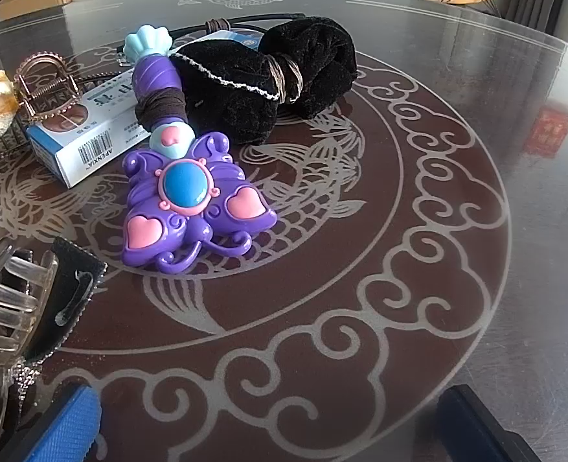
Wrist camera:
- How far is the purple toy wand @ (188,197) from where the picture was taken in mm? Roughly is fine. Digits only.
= 136
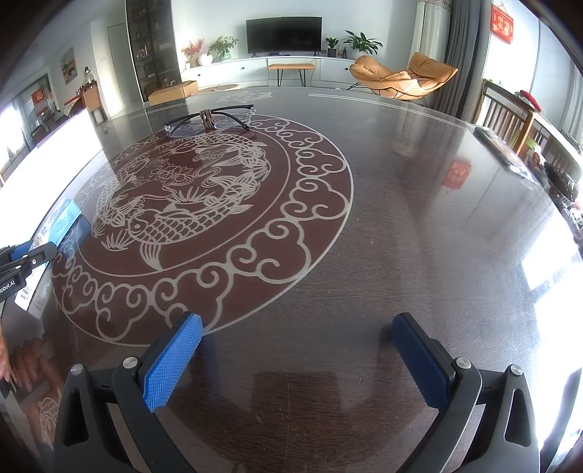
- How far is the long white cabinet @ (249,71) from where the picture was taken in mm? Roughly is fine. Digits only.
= 2058
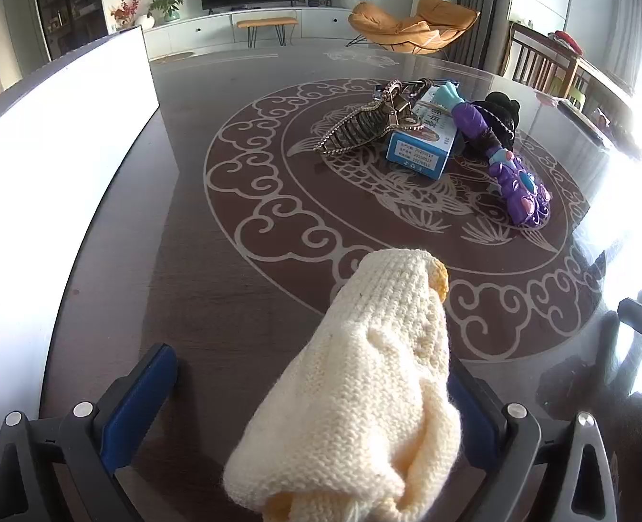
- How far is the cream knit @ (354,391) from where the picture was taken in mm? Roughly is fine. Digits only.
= 61
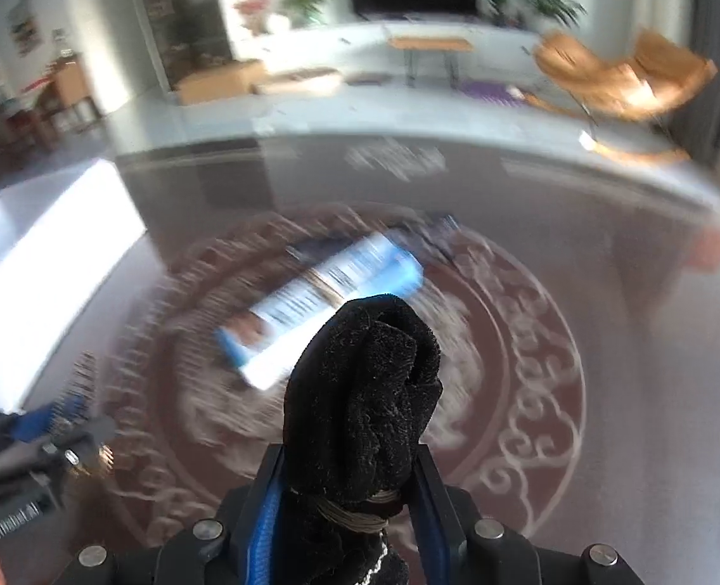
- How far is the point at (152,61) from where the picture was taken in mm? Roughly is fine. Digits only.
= 2917
